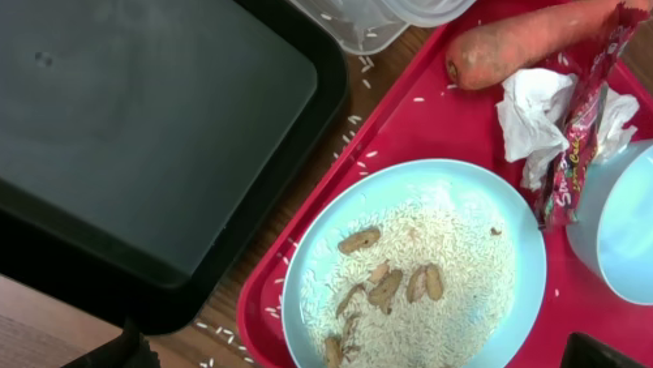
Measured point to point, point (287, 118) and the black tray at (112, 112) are 9.4 cm apart.
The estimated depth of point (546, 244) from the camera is 30.2 cm.
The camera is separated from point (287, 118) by 25.3 cm.
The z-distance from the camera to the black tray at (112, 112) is 24.0 cm.
